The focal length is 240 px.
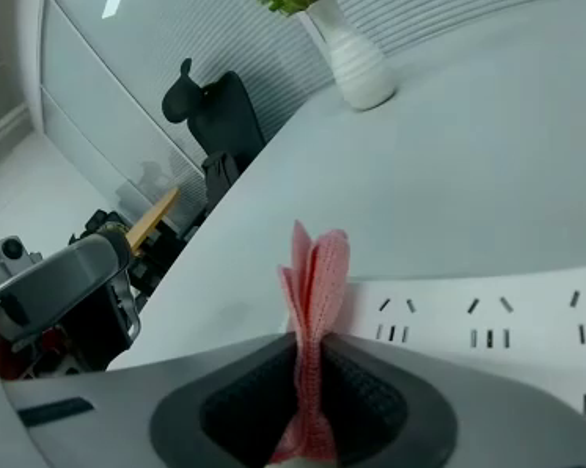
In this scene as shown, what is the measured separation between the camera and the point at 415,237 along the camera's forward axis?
6.38 inches

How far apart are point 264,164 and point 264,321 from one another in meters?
0.419

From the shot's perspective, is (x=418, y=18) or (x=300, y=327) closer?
(x=300, y=327)

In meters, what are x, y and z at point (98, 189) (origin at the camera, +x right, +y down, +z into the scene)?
(-2.572, -0.552, 2.630)

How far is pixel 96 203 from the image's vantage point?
2786 mm

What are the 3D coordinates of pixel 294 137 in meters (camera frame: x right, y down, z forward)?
(0.002, -0.235, 0.548)

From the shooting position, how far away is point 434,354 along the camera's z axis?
3.28 inches

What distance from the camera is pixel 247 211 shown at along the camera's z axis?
0.403 m

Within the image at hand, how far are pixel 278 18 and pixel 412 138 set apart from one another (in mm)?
816

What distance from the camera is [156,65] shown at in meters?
0.990

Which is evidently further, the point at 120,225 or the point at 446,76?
the point at 120,225

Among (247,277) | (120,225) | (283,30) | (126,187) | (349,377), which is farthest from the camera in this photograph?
(120,225)

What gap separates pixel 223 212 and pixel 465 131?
1.425ft

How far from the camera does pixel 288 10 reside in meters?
0.297

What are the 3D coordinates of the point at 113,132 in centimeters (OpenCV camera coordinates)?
(-145.3, -78.8, 157.4)

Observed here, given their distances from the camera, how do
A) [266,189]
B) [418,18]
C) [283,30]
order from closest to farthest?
[266,189] < [418,18] < [283,30]

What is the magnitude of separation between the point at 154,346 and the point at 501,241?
0.401 metres

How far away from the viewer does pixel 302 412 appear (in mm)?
96

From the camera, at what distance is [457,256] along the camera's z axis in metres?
0.131

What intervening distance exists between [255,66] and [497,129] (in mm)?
982

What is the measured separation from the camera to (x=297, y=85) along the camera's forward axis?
33.83 inches

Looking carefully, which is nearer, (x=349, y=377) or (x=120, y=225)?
(x=349, y=377)

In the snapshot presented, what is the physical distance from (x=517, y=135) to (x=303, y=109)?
0.708 metres
